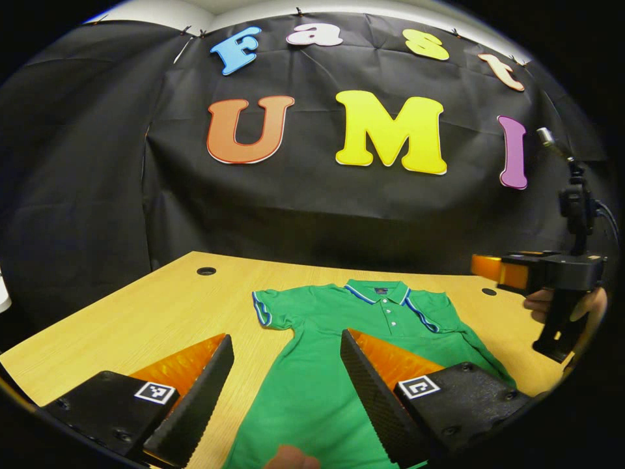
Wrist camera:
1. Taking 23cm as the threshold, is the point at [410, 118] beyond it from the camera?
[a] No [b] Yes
[b] Yes
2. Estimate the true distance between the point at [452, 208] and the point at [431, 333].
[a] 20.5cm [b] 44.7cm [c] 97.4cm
[b] 44.7cm
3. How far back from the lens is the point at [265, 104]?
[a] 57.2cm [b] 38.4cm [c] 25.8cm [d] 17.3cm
[a] 57.2cm
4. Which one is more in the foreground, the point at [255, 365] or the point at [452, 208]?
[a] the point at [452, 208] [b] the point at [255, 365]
[b] the point at [255, 365]
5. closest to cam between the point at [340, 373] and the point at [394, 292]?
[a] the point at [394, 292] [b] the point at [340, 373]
[b] the point at [340, 373]
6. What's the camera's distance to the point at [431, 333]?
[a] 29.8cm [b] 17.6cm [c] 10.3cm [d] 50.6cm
[a] 29.8cm
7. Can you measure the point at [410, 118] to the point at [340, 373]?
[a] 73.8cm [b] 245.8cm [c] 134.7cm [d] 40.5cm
[a] 73.8cm
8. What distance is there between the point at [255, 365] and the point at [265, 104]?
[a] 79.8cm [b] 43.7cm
[a] 79.8cm
